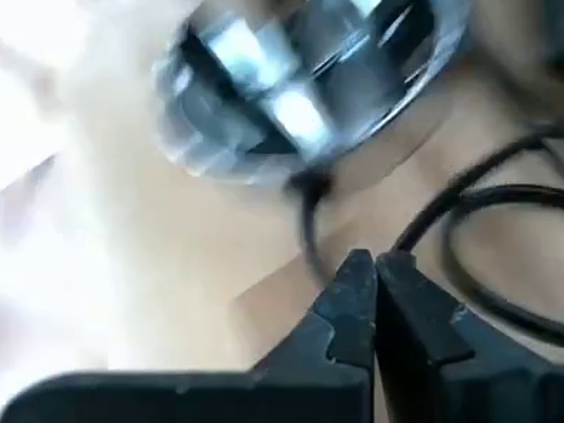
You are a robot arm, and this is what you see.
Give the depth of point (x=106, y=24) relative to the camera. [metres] ~0.227 metres
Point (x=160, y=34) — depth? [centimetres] ~20.2 centimetres
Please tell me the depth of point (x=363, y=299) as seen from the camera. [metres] ~0.075 metres
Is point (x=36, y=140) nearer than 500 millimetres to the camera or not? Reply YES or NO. YES
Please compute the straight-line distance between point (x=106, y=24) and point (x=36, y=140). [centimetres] ~6.5 centimetres
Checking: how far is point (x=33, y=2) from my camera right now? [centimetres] ~27.4 centimetres
